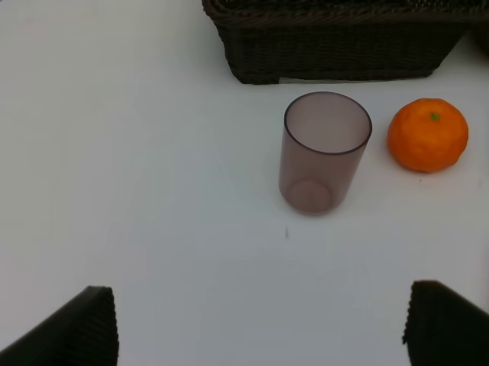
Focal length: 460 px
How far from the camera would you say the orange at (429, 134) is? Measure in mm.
approx. 431 millimeters
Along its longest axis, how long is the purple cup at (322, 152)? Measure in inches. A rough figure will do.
approx. 4 inches
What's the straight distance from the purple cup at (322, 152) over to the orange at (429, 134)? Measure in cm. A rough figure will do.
approx. 14 centimeters
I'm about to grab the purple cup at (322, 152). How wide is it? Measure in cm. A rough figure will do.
approx. 7 centimeters
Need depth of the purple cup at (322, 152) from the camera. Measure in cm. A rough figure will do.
approx. 35 centimeters
